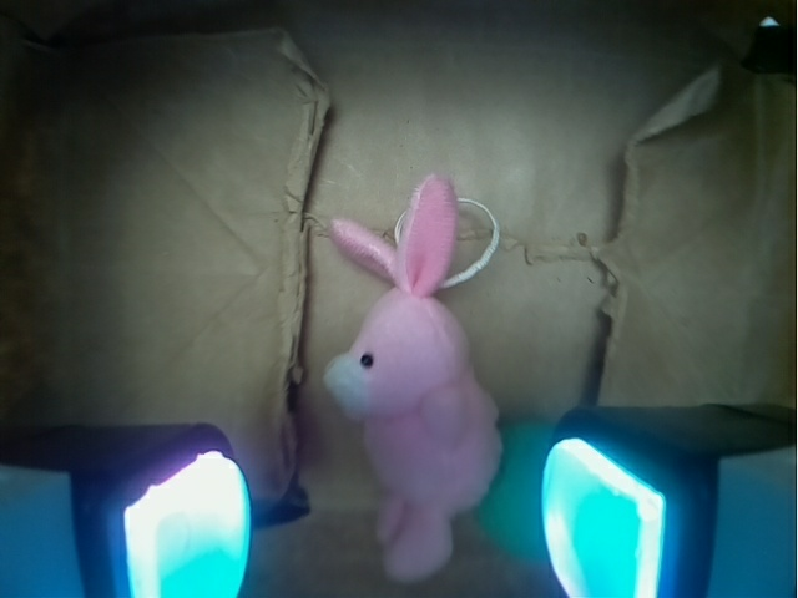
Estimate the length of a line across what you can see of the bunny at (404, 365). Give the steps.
Real size ≈ 9.2 cm
Endpoints: (381, 240), (442, 565)
Size in the image = √((442 - 381)² + (565 - 240)²) = 331 px
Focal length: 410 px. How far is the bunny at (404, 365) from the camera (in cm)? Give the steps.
Distance = focal length × real size / size in the image = 410 × 9.2 / 331 = 11.4 cm
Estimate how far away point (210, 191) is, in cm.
13.4
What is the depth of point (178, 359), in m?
0.138
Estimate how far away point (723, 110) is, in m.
0.118
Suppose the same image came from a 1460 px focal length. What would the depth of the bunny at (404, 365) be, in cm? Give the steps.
Distance = focal length × real size / size in the image = 1460 × 9.2 / 331 = 40.6 cm
